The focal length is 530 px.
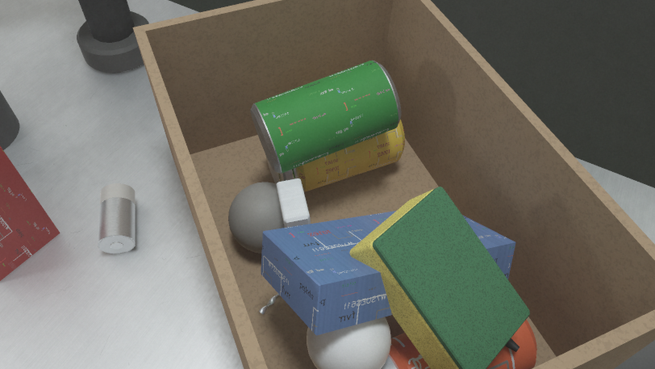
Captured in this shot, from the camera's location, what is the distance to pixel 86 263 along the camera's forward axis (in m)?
0.506

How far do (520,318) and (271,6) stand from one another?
1.095 ft

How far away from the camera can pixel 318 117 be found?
1.464 ft

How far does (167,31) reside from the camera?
1.507 ft

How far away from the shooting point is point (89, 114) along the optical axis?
62.2 centimetres

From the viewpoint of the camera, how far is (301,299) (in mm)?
348

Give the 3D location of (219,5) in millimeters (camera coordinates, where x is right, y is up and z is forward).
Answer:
(-227, 377, 1117)

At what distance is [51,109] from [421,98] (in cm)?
42.9

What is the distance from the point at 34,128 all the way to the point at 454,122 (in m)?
0.466

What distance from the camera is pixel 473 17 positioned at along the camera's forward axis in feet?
2.789

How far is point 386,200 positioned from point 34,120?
0.414 m

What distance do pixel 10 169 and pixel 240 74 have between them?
0.724ft

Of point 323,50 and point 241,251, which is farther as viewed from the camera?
point 323,50

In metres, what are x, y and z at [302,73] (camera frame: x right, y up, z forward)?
(-0.026, 0.118, 0.563)

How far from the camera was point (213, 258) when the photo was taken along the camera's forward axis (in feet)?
1.058

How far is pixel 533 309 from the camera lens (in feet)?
1.557

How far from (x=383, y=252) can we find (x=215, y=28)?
0.881 ft

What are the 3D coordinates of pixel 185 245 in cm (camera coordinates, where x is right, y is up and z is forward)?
(-13.8, -6.0, 52.1)

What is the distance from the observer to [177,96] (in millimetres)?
518
